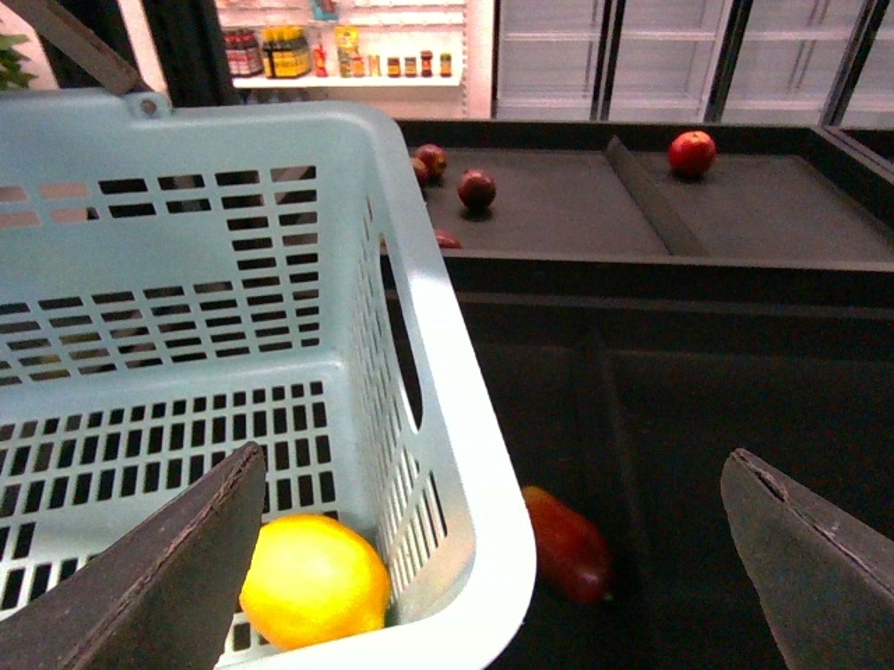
To be in line with the lemon seen at x=313, y=579, the fingertips should slide 7cm to the left.
Along the tool axis, the lemon seen at x=313, y=579 sits beyond the tool tip by 10cm.
The end-effector-frame vertical offset from the gripper line to the lemon seen at x=313, y=579 comes out to 16cm down.
